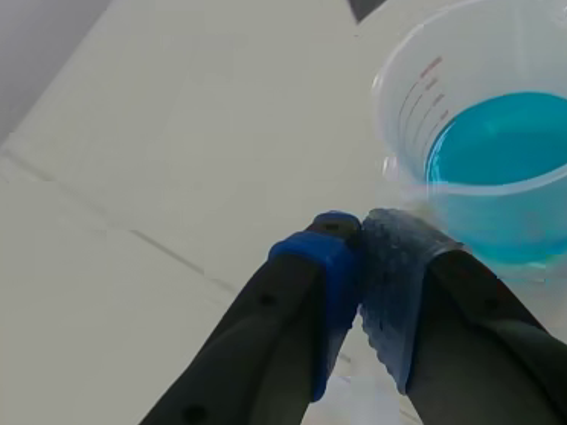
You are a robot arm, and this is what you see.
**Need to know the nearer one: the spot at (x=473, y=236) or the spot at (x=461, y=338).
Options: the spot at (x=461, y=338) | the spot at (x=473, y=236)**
the spot at (x=461, y=338)

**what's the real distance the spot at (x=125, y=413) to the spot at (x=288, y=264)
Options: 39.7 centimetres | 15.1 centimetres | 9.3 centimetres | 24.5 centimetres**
24.5 centimetres

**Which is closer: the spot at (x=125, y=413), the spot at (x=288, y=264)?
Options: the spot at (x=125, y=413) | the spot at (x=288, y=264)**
the spot at (x=288, y=264)

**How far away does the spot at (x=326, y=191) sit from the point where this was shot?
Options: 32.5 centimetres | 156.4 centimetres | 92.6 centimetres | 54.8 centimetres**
32.5 centimetres

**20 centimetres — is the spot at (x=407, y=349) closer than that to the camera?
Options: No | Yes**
Yes

